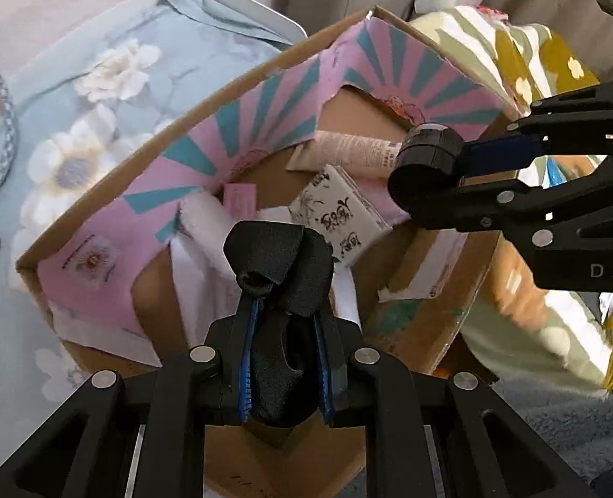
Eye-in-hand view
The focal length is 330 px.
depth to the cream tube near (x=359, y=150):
220 mm.
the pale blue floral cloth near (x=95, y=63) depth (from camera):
246 mm.
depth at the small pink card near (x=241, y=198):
213 mm.
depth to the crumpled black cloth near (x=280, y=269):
98 mm.
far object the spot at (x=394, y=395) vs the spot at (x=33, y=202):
The spot at (x=33, y=202).
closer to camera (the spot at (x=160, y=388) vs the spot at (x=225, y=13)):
The spot at (x=160, y=388).
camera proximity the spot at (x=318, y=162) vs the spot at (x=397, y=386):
The spot at (x=397, y=386).
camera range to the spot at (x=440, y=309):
166 mm.
